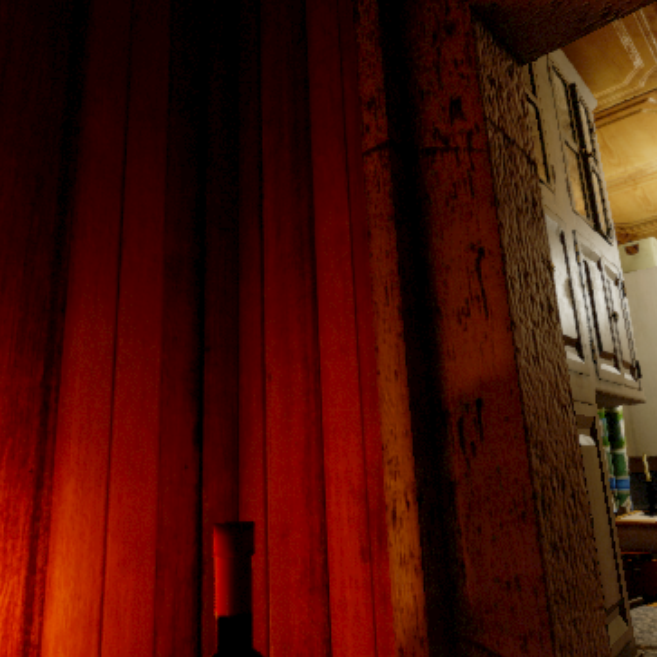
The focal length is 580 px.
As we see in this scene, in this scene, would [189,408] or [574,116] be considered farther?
[574,116]

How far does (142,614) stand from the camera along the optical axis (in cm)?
105

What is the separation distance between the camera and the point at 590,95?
2.37m

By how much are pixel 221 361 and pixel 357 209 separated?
45cm

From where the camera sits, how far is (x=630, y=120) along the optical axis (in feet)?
8.96

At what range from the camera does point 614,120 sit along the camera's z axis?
273cm

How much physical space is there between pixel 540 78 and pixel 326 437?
1468 millimetres

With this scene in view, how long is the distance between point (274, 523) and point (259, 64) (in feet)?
3.61

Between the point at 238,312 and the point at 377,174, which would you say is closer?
the point at 377,174

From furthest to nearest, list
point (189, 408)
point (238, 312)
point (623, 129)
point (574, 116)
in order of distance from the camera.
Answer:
1. point (623, 129)
2. point (574, 116)
3. point (238, 312)
4. point (189, 408)

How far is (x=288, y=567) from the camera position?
1137mm

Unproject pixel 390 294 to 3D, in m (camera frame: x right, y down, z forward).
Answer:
(0.10, -0.06, 0.93)

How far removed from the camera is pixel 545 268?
1006mm

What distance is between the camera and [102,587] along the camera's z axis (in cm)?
101

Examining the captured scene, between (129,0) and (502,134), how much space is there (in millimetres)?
898

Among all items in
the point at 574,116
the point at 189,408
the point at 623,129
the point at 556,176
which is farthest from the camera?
the point at 623,129

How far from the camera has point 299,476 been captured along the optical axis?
1.15 meters

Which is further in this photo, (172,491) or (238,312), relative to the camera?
(238,312)

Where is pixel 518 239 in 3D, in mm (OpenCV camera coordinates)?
(312, -146, 932)

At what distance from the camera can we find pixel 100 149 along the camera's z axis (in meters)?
1.16

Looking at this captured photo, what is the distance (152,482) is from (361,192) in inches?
27.3

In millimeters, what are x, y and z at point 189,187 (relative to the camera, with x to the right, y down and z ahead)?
(-313, -323, 1317)

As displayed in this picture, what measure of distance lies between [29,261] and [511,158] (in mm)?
851
